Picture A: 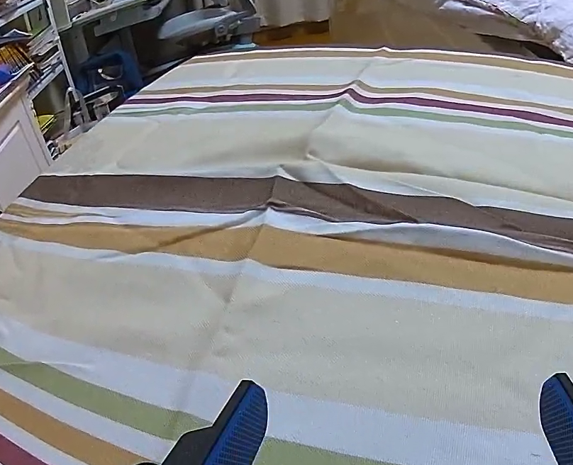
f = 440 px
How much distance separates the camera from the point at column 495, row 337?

5.6 inches

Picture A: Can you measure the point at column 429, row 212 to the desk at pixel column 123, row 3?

76.2 inches

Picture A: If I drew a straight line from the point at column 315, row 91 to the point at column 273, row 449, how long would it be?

10.7 inches

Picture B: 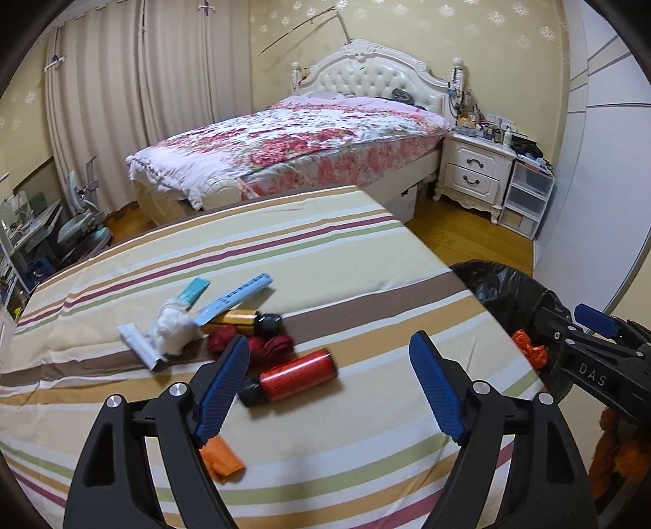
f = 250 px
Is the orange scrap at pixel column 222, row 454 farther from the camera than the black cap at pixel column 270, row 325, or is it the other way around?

the black cap

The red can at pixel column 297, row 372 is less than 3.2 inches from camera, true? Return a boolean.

false

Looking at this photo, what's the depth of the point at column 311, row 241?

11.8 inches

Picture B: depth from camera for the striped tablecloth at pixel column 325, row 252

11.1 inches

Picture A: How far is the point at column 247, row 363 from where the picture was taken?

6.2 inches

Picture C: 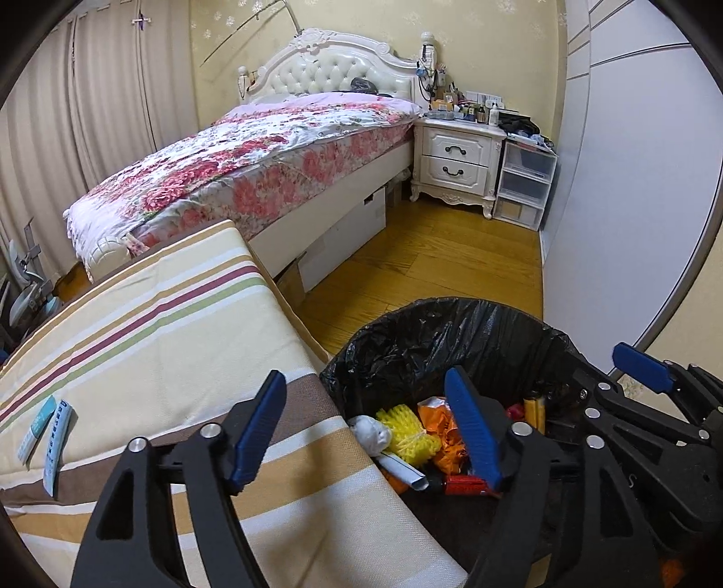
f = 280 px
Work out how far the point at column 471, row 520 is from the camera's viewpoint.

7.1 inches

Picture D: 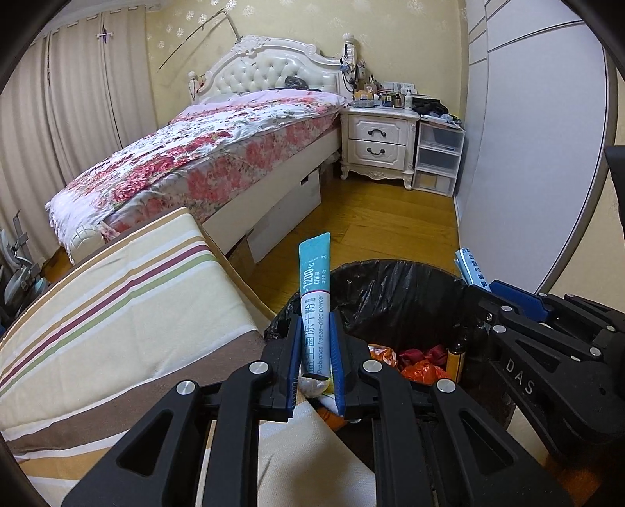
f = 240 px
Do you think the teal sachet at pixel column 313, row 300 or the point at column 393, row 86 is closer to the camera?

the teal sachet at pixel column 313, row 300

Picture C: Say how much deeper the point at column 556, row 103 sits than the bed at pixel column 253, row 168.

19.9 inches

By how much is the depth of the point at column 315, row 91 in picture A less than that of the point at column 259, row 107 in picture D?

35.3 inches

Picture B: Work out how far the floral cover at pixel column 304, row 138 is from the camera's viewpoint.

29.1 inches

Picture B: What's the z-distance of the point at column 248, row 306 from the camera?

8.9 inches

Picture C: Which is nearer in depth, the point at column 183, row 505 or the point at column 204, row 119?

the point at column 183, row 505

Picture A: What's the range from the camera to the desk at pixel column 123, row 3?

64.4 inches

